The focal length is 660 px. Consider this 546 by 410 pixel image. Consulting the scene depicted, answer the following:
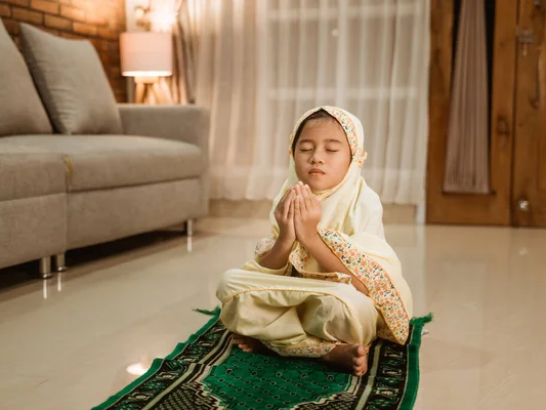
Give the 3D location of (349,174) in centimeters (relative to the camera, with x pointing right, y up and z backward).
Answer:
(19, 7, -159)

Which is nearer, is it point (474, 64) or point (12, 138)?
point (12, 138)

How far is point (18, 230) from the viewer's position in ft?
7.43

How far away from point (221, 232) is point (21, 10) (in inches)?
64.3

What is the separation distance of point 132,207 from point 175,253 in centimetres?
30

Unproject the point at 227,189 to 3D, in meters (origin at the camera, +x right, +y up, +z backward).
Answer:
(-0.30, 0.11, -4.43)

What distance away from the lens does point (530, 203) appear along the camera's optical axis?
157 inches

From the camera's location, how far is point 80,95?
10.9 feet

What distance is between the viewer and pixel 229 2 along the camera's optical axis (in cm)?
436

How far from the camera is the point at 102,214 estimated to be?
2.76 meters

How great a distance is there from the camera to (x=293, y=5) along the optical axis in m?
4.24

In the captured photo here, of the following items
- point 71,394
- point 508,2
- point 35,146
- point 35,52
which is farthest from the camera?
point 508,2

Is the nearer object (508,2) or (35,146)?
(35,146)

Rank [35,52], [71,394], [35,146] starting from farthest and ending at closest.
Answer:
[35,52], [35,146], [71,394]

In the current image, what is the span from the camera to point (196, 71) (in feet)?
14.6

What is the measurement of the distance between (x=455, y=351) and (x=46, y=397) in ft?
3.23

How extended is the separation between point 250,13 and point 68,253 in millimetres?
2136

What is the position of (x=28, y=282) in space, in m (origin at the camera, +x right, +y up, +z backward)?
(-0.91, -0.29, -2.42)

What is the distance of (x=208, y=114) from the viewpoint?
12.0ft

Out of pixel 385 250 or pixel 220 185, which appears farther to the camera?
pixel 220 185

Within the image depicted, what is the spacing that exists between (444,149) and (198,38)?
1787 mm

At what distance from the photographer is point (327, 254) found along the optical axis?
1.49 metres
